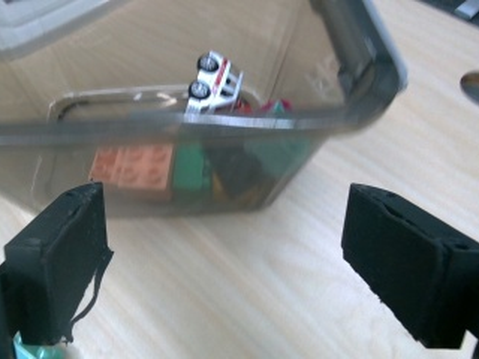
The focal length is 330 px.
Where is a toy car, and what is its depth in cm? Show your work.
Pixel: (214, 89)
Edge pixels: (197, 81), (238, 95)
Size in pixels = √((238 - 197)² + (95 - 81)²) = 43 px
Real size ≈ 3.4 cm
Distance from the camera = focal length · real size / size in pixels = 330 · 3.4 / 43 = 26.1 cm
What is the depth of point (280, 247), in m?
0.235
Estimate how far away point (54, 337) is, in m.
0.065
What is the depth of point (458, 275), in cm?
6.2
